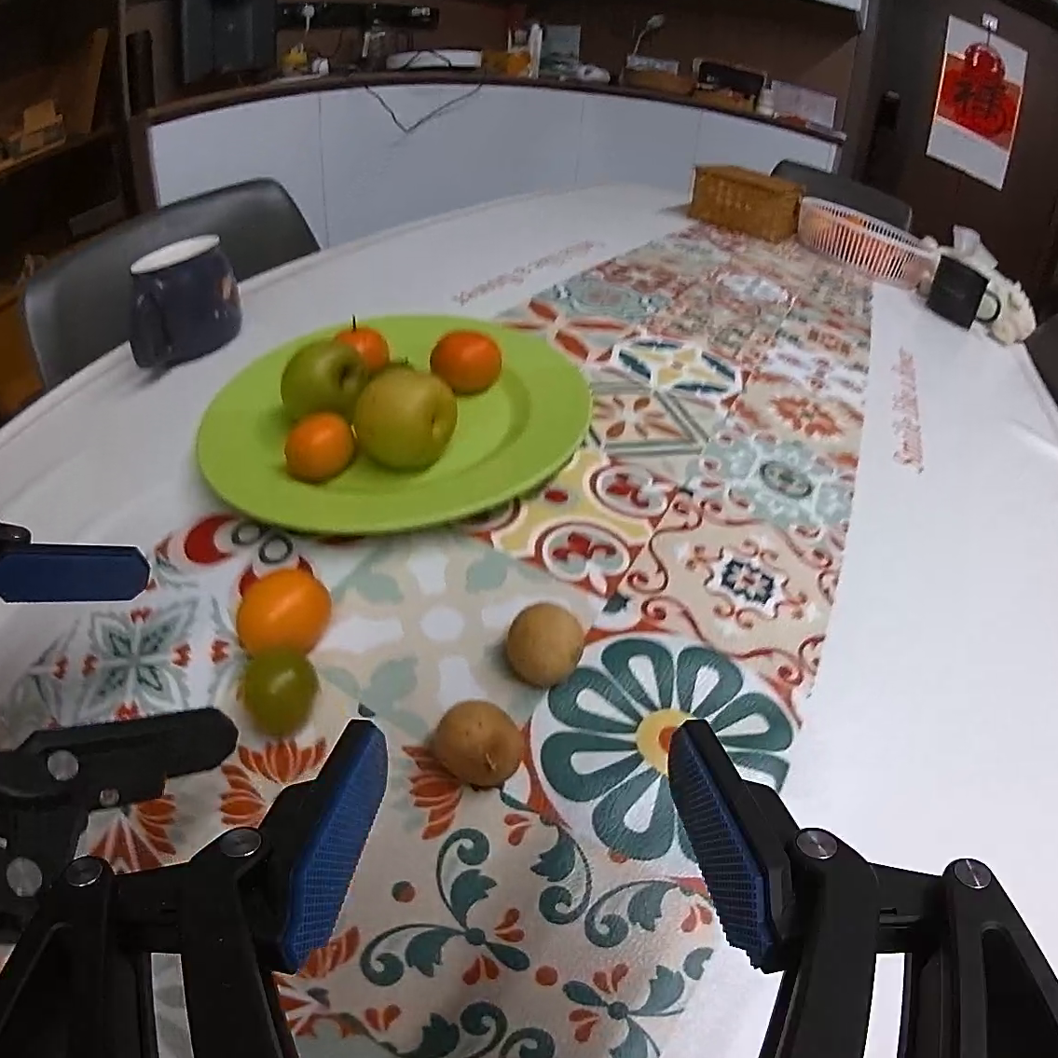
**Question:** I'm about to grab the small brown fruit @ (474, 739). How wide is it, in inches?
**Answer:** around 1.1 in

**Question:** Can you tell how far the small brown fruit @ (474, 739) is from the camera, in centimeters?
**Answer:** around 16.5 cm

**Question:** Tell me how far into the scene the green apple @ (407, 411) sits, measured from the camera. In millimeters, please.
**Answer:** around 247 mm

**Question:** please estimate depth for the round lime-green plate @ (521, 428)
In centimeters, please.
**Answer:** around 29.5 cm

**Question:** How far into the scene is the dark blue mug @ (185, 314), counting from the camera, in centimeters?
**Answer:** around 34.3 cm

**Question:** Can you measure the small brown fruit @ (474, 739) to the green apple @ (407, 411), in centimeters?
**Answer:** around 15.2 cm

